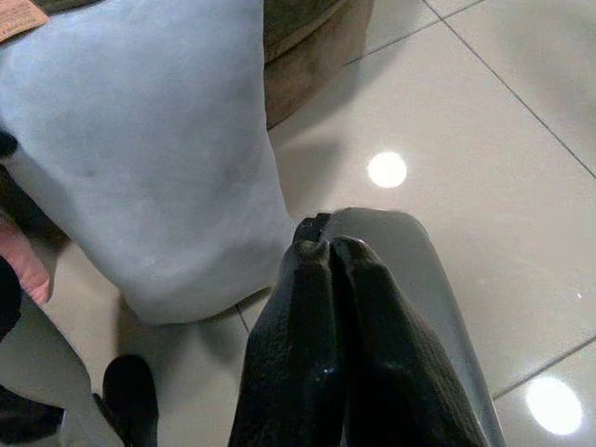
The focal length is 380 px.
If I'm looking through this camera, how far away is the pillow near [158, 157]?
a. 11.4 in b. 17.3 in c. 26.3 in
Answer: a
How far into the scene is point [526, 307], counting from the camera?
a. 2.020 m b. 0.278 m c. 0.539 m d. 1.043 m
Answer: c
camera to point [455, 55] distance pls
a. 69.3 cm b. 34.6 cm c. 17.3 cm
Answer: a
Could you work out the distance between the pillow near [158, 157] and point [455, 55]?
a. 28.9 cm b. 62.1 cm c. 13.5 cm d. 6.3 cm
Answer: b
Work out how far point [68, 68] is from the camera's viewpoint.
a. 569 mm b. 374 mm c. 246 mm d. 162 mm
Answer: c
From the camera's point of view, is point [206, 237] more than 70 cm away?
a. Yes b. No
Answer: b
